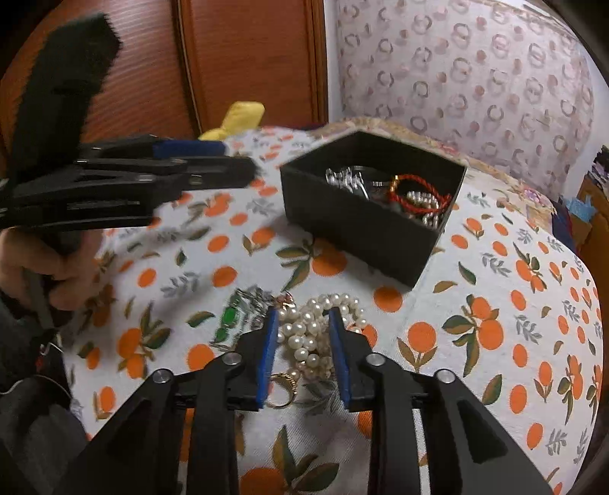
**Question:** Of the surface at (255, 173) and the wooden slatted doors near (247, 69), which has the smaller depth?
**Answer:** The closer one is the surface at (255, 173).

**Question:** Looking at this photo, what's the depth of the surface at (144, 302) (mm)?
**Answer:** It's roughly 164 mm from the lens.

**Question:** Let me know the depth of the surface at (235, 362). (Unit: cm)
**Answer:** Around 7.6 cm.

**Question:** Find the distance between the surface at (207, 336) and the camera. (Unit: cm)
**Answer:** I'd say 14.4 cm.

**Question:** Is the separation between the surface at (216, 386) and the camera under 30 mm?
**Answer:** no

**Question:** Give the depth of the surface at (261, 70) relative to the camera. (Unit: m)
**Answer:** 0.775 m.

